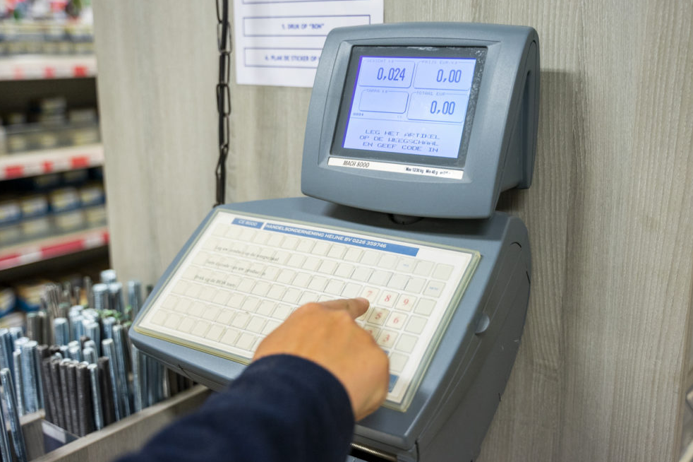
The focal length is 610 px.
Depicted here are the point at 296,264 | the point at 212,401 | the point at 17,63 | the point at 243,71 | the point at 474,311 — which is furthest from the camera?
the point at 17,63

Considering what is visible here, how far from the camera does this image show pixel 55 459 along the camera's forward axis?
0.86 m

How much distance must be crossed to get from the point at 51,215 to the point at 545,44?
87.5 inches

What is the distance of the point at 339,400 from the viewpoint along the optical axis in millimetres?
477

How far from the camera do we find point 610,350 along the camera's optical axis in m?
0.75

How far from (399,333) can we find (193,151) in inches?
28.5

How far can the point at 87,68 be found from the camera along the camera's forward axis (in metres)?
2.45

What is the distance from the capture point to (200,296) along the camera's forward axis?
73 cm

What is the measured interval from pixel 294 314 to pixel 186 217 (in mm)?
729

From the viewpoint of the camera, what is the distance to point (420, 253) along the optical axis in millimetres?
669

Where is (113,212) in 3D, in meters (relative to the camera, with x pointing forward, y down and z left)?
(1.39, -0.04, 0.53)

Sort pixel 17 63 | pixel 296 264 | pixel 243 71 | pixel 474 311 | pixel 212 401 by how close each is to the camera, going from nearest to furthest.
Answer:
pixel 212 401 < pixel 474 311 < pixel 296 264 < pixel 243 71 < pixel 17 63

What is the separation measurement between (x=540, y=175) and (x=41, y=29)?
7.16ft

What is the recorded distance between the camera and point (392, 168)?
694 mm

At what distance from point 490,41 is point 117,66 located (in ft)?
2.94

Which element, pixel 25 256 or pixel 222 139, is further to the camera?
pixel 25 256

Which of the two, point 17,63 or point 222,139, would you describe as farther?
point 17,63

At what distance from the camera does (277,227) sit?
2.52ft

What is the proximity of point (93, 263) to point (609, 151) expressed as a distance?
2.68m

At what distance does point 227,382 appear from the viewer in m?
0.64

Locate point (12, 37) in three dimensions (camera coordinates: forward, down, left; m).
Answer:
(2.22, -0.70, 1.21)

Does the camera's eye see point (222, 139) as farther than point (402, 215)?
Yes

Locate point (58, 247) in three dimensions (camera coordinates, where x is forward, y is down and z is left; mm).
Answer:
(2449, 66, 1153)
